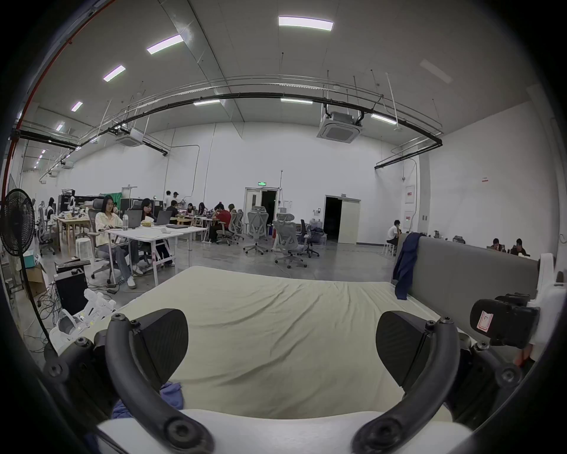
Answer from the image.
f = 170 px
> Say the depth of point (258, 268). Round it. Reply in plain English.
310 centimeters, roughly.
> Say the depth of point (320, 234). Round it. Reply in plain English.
632 centimeters, roughly.
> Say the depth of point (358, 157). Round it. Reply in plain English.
712 centimeters, roughly.
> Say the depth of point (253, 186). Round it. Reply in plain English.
731 centimeters, roughly.
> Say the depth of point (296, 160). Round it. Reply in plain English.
719 centimeters, roughly.
